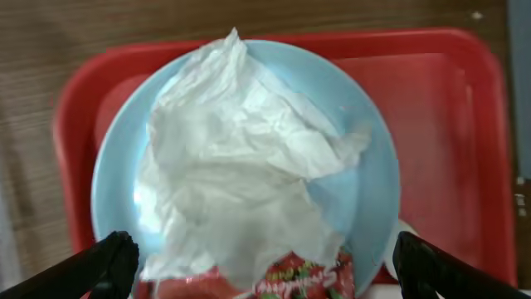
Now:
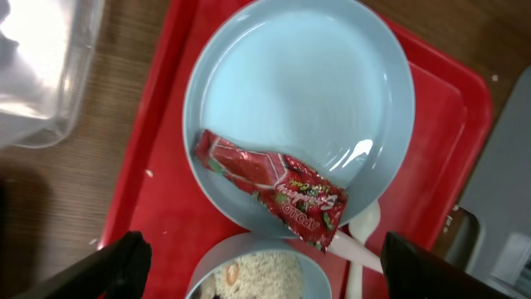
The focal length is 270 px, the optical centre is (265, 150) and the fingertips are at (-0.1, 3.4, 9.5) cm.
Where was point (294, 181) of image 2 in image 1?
[272, 274]
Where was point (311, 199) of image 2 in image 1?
[306, 281]
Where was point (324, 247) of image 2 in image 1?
out of view
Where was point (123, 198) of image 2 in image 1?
out of view
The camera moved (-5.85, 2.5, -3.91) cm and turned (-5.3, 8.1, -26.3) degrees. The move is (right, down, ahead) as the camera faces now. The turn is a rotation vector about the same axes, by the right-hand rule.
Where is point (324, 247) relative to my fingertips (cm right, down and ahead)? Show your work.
Match in image 1: out of view, so can't triangulate
Depth by eye ≈ 21.0 cm
Right of the camera = (x - centre x) × depth / focal length = (324 - 265) × 21.0 / 270 = 4.6 cm
Down from the camera = (y - centre y) × depth / focal length = (247 - 150) × 21.0 / 270 = 7.5 cm
Offset = (right, down, depth) - fingertips = (4.6, 7.5, 21.0) - (-0.1, 3.4, 9.5) = (4.7, 4.1, 11.5) cm
Between the fingers? no
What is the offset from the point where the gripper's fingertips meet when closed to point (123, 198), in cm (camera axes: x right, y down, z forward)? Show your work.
Match in image 1: out of view, so can't triangulate
Depth by eye ≈ 18.6 cm
Right of the camera = (x - centre x) × depth / focal length = (123 - 265) × 18.6 / 270 = -9.8 cm
Down from the camera = (y - centre y) × depth / focal length = (198 - 150) × 18.6 / 270 = 3.3 cm
Offset = (right, down, depth) - fingertips = (-9.8, 3.3, 18.6) - (-0.1, 3.4, 9.5) = (-9.7, -0.1, 9.1) cm
Between the fingers? no
